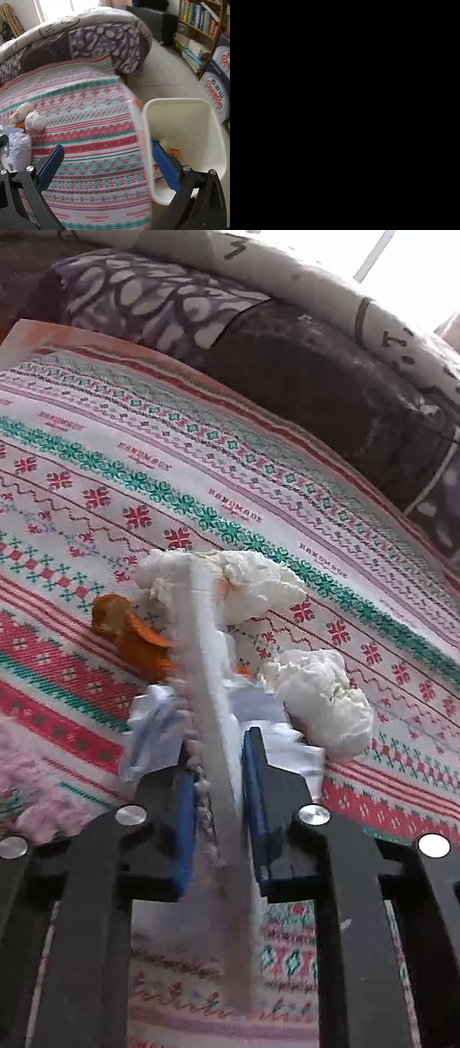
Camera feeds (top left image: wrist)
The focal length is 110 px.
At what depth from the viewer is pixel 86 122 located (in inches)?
8.46

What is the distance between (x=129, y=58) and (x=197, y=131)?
34.2 cm

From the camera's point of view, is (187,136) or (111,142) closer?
(111,142)

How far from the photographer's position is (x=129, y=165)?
170 mm

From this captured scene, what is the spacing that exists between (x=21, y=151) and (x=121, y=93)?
0.801 ft

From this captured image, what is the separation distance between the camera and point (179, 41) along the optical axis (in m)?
0.70

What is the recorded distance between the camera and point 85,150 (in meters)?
0.19

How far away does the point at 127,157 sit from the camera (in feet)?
0.58

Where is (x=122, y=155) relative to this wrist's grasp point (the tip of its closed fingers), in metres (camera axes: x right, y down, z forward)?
(0.019, 0.033, 0.050)

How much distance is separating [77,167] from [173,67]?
2.939 feet

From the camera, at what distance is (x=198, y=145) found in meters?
0.27

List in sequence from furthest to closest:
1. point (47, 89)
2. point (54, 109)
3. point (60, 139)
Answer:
point (47, 89), point (54, 109), point (60, 139)

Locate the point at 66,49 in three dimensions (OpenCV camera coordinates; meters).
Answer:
(-0.180, -0.251, 0.333)

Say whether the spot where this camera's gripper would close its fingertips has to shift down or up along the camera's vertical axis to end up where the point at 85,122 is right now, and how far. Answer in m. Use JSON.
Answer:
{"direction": "up", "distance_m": 0.022}

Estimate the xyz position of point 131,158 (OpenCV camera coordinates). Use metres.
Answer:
(0.030, 0.074, 0.175)

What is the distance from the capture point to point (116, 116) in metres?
0.22

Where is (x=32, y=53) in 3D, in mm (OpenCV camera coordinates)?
(-348, -264, 310)

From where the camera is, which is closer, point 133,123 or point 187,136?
point 133,123

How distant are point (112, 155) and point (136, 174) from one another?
5.5cm

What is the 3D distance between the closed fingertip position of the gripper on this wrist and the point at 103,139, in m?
0.07

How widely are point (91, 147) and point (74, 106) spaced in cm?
10.4

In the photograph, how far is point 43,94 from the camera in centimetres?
25.1

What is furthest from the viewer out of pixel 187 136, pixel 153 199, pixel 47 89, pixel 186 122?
pixel 187 136

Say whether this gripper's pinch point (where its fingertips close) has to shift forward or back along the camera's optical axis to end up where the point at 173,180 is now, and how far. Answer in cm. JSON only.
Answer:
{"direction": "back", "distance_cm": 6.4}

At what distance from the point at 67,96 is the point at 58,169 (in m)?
0.17

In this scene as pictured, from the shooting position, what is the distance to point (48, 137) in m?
0.20

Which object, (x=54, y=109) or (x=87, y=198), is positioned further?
(x=54, y=109)
